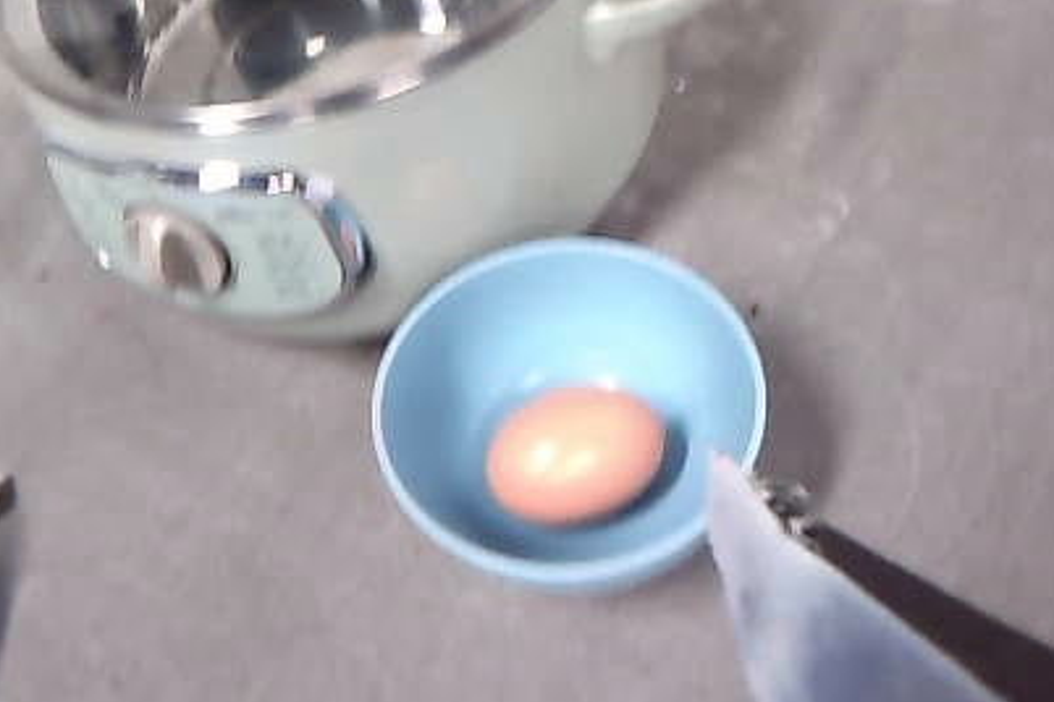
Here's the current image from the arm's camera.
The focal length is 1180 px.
How much jaw opening does the egg require? Report lengths in inches.
Answer: 2.1 inches wide.
